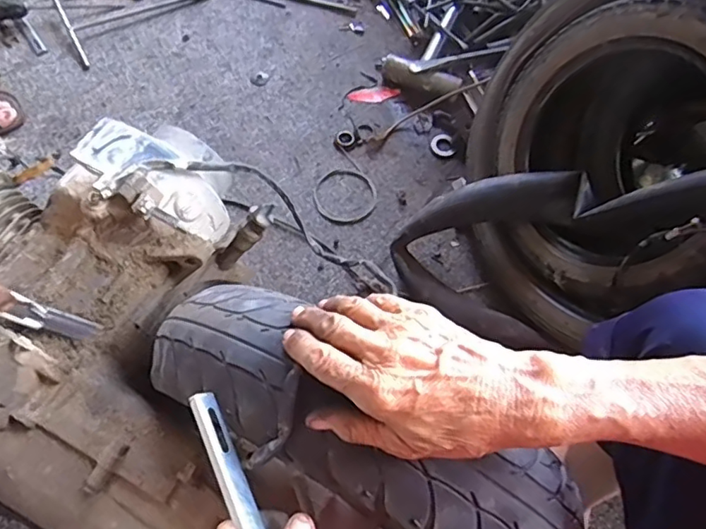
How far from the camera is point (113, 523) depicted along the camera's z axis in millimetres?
445

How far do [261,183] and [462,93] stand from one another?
418 mm

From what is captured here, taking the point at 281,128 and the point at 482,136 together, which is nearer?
the point at 482,136

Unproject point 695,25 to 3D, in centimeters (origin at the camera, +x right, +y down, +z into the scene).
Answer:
(38.2, -26.8, 62.1)

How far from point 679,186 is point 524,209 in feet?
0.760

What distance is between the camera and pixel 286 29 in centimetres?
110.5

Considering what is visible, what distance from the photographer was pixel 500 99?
2.801 feet

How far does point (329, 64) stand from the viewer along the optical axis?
1.064 m

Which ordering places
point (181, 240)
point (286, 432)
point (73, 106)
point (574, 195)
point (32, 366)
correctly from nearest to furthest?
point (286, 432) < point (32, 366) < point (181, 240) < point (574, 195) < point (73, 106)

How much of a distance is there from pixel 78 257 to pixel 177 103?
560mm

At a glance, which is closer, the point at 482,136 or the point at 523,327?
the point at 523,327

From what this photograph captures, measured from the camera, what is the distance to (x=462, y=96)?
1037mm

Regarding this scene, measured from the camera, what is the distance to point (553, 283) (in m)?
0.773

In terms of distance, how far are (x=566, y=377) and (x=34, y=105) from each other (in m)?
0.996

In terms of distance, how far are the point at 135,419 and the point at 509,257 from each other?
555 millimetres

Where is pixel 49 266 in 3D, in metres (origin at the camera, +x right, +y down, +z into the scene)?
(-0.276, 0.001, 0.510)

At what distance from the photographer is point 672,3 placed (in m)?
0.638

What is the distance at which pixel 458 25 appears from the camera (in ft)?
3.705

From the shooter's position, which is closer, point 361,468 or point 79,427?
point 361,468

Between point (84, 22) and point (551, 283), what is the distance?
980mm

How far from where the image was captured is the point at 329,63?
1.067 m

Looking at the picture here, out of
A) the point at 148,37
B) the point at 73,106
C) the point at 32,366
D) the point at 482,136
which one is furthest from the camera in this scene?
the point at 148,37

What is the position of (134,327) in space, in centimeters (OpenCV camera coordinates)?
(-21.0, 6.0, 54.0)
